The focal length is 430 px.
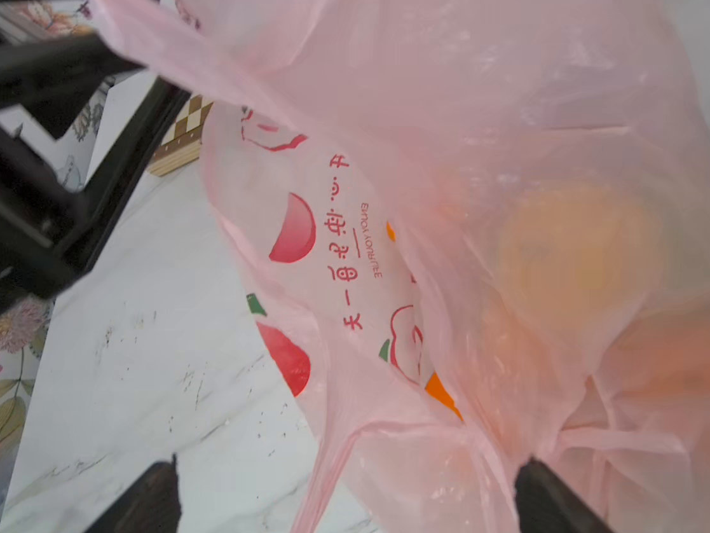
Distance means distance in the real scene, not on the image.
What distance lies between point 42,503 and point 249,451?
35.9 centimetres

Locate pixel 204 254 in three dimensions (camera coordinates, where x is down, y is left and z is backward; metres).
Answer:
(-0.016, 0.185, -0.519)

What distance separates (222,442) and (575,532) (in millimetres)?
412

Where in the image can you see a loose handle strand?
(315, 509)

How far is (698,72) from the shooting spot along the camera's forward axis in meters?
0.297

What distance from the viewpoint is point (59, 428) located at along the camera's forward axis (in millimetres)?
582

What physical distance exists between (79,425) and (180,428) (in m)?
0.198

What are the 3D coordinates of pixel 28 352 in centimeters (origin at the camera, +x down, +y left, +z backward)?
(13.1, 54.1, -69.8)

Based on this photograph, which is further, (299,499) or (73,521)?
(73,521)

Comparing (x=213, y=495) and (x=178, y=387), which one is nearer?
(x=213, y=495)

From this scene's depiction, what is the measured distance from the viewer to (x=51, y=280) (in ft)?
0.411

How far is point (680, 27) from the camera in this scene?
0.309m

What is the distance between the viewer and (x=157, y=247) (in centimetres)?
57.2

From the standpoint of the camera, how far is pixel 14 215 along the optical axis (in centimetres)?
11.3

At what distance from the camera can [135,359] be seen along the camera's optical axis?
538mm

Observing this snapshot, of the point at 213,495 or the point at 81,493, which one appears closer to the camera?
the point at 213,495

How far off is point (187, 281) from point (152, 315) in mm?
69

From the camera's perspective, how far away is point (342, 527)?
13.68 inches
